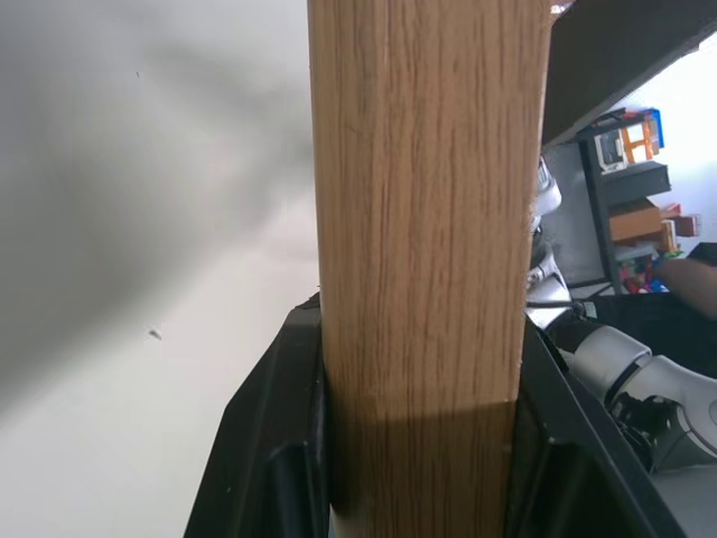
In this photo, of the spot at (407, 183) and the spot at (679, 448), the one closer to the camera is the spot at (407, 183).
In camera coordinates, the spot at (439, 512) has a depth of 70 mm.
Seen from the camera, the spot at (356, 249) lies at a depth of 62 mm.
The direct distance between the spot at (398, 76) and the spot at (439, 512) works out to 66 mm.
